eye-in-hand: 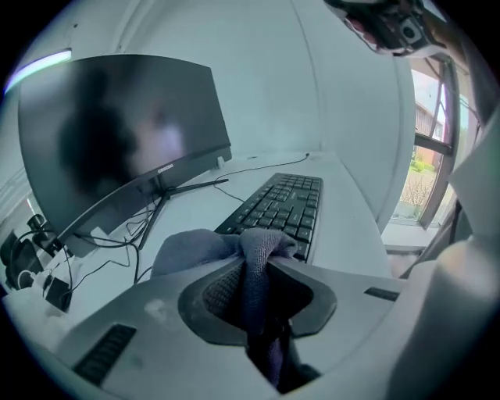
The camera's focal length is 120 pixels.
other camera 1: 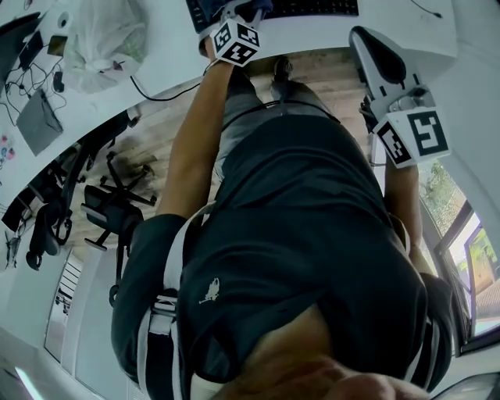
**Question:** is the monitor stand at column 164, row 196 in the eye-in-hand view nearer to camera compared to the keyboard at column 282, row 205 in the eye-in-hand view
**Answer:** Nope

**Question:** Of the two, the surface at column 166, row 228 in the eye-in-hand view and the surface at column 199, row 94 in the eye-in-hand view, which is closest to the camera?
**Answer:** The surface at column 166, row 228 in the eye-in-hand view

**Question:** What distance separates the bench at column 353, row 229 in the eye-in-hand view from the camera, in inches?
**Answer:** 5.9 inches

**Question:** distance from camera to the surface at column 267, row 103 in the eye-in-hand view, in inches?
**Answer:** 24.9 inches

